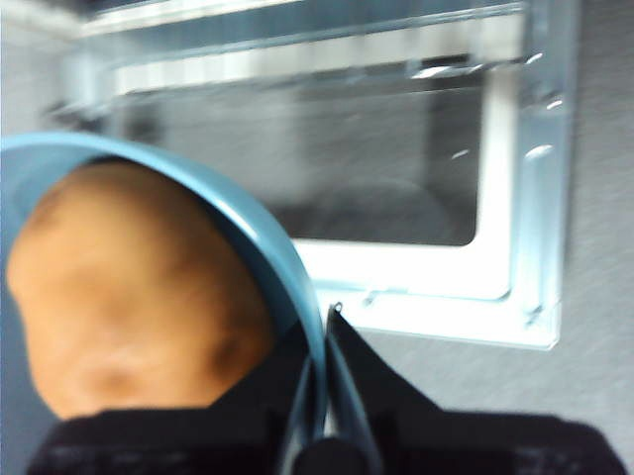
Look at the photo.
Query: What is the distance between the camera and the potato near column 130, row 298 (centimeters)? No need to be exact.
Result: 11 cm
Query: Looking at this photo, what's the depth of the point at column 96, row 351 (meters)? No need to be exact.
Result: 0.11 m
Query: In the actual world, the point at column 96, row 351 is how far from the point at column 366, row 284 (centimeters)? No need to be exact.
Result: 15 cm
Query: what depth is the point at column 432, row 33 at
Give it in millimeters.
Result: 248 mm
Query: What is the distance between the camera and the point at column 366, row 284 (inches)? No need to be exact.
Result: 9 in
